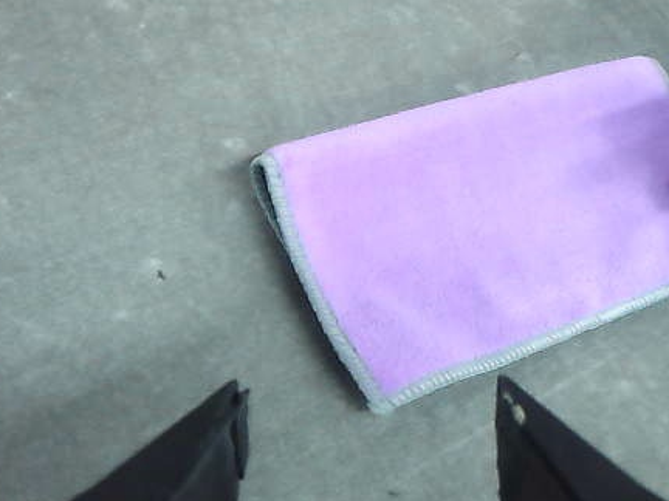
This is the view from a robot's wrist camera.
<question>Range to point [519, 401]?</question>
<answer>11.7 cm.</answer>
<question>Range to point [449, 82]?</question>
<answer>36.8 cm.</answer>
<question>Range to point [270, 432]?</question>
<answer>26.9 cm.</answer>
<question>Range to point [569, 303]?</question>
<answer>32.1 cm.</answer>
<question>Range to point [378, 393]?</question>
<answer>27.1 cm.</answer>
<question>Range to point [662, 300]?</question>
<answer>34.2 cm.</answer>
